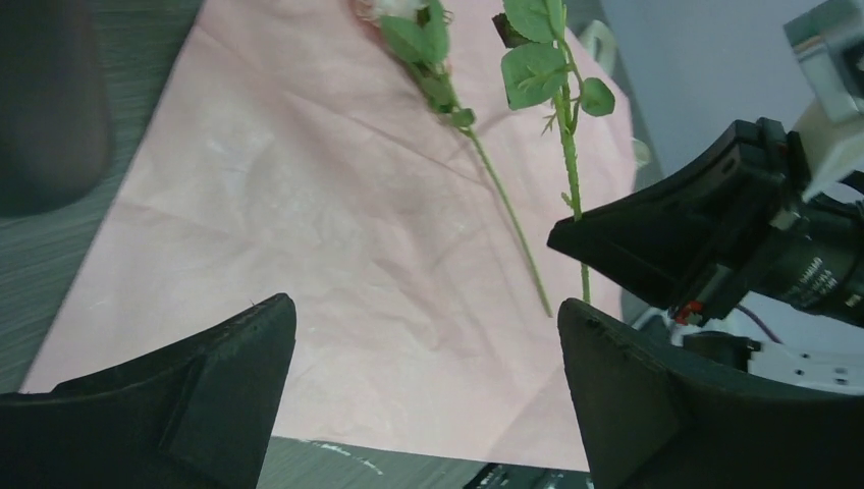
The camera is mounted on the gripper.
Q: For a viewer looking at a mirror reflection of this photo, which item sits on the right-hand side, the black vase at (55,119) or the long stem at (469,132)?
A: The black vase
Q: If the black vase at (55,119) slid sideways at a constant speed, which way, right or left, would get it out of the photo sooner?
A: Left
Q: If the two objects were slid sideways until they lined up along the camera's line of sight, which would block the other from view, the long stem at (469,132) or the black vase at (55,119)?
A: The black vase
